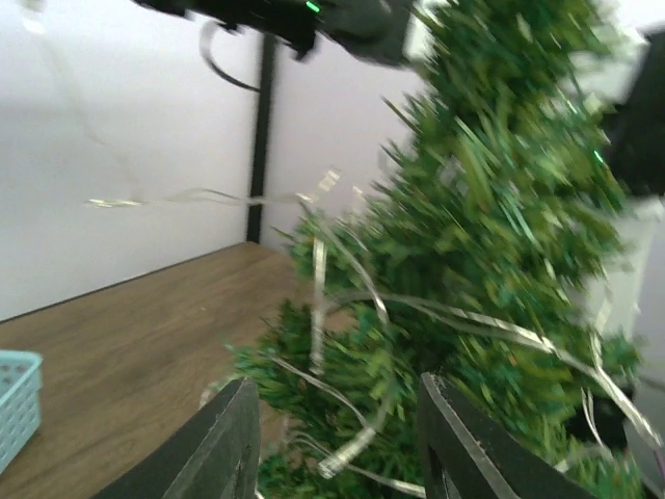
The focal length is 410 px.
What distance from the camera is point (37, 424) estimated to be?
43.3 centimetres

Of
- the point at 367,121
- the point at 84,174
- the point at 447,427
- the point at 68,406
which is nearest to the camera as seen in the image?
the point at 447,427

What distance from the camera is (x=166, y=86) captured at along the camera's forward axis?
74.8cm

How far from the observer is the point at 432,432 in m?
0.086

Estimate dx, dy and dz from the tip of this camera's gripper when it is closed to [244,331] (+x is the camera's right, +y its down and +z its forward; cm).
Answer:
(-15.1, 9.2, 56.9)

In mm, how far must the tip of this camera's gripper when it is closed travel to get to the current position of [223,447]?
31

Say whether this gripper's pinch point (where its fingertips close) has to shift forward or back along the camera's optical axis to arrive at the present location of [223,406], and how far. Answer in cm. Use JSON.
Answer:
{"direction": "back", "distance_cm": 1.9}

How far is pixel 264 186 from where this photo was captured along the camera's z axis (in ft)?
3.392

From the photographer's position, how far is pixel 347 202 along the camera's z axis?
92.8 cm

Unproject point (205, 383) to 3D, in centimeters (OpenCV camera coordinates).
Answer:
(-17.5, 17.3, 54.1)

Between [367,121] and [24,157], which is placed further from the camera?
[367,121]

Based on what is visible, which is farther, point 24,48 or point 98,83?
point 98,83

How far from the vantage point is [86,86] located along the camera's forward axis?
0.628 meters

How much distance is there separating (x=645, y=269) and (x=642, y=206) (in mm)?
430

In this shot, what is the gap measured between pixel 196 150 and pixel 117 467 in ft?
2.045

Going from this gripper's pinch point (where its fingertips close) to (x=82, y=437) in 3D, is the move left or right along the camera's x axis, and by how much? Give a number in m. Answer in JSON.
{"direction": "left", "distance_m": 0.276}

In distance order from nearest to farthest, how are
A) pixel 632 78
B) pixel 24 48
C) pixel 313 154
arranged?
pixel 632 78 < pixel 24 48 < pixel 313 154

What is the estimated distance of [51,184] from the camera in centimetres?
62.8

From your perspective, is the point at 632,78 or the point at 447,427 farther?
the point at 632,78

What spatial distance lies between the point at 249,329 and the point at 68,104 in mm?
445

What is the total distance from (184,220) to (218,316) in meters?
0.291

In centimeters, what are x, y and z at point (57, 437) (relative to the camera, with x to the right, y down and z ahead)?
(-30.0, 19.7, 43.2)

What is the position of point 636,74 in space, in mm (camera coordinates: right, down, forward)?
(227, -135, 305)

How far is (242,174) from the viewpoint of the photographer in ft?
3.261

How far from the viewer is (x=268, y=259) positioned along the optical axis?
0.941 m

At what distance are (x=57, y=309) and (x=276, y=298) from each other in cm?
35.9
